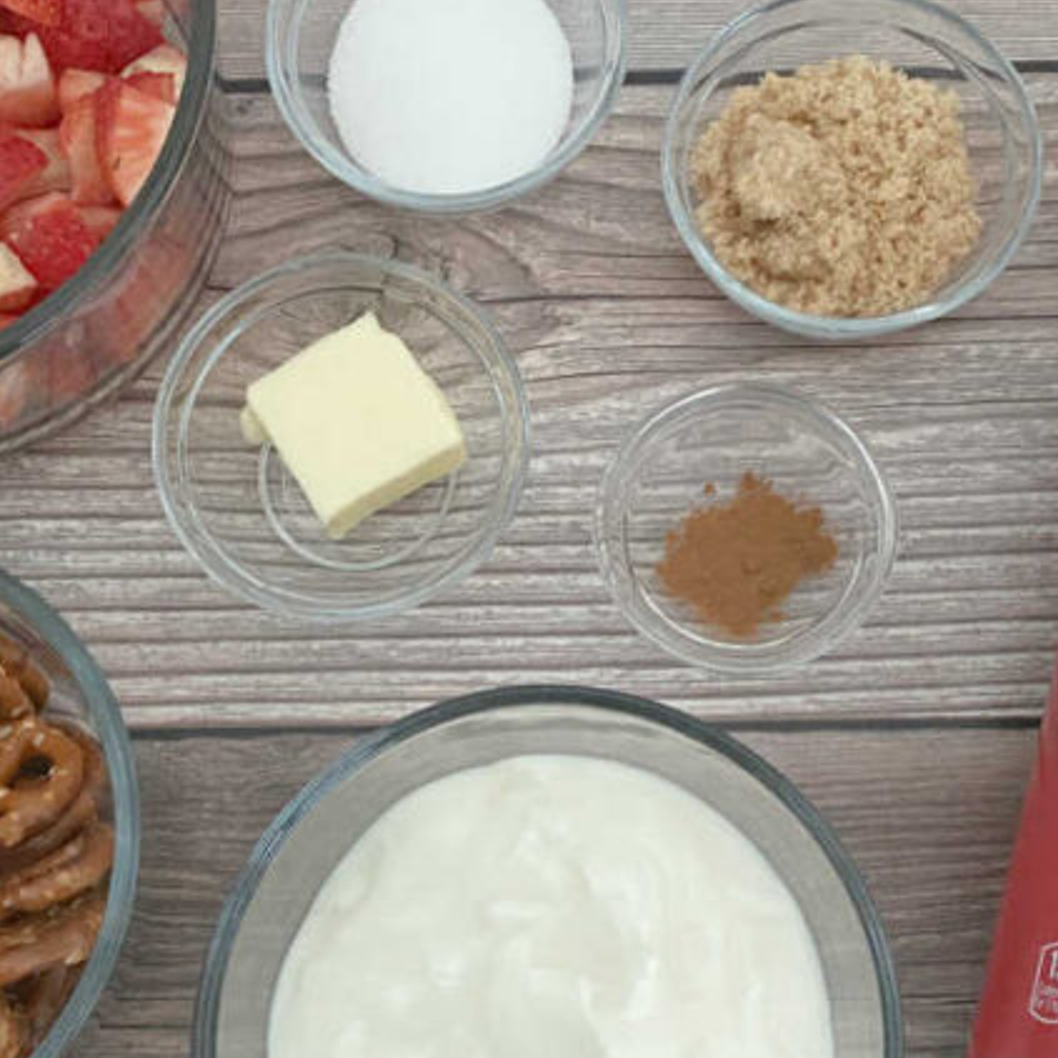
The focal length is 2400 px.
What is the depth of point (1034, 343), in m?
0.48
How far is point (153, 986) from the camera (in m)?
0.47
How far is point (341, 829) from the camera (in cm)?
44.4
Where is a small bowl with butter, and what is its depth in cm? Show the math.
Position in the image: (341, 438)
Edge pixels: (163, 511), (516, 363)
Apparent span = sqrt((516 - 163)^2 + (511 - 363)^2) = 383 px
True span: about 7.8 cm
Distance = focal length * true span / apparent span = 2400 * 7.8 / 383 = 48.9 cm
